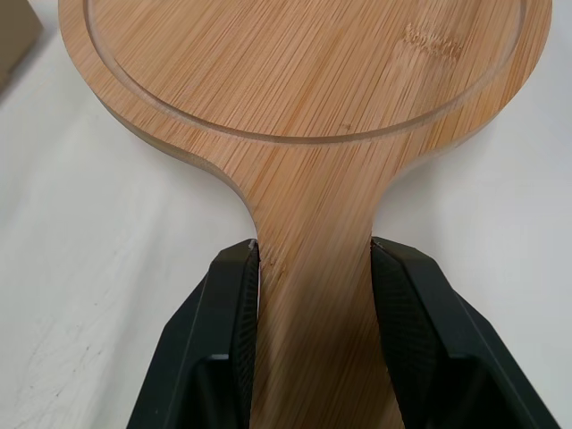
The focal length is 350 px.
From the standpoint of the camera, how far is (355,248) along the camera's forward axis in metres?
0.093

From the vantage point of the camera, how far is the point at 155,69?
119mm

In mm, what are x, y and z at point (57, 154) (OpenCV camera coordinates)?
(-91, -24, 137)

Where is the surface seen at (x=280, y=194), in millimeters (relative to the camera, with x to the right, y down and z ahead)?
(-2, -6, 99)

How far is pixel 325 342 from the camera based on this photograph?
8.5 cm

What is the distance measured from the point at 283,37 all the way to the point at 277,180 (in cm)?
5.8

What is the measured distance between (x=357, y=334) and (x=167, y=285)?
0.214 ft

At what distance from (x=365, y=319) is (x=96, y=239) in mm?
95

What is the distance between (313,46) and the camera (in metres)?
0.122

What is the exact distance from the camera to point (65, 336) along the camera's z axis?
10.9 centimetres

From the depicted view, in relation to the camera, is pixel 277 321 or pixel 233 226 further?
pixel 233 226

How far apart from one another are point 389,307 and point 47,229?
0.118 meters

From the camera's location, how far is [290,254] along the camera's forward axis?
9.2 cm

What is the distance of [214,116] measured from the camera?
0.111 m

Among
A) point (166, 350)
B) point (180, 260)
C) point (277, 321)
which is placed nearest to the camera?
point (166, 350)

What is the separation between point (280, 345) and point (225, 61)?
3.70 inches

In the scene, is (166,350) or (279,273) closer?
(166,350)

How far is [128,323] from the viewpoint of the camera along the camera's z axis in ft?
0.366

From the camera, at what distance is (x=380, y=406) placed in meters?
0.082

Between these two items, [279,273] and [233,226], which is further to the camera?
[233,226]

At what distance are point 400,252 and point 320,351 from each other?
3.1 centimetres

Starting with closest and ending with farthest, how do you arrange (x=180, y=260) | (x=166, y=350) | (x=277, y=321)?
1. (x=166, y=350)
2. (x=277, y=321)
3. (x=180, y=260)

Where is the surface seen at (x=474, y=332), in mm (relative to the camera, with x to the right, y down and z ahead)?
(33, 21, 61)
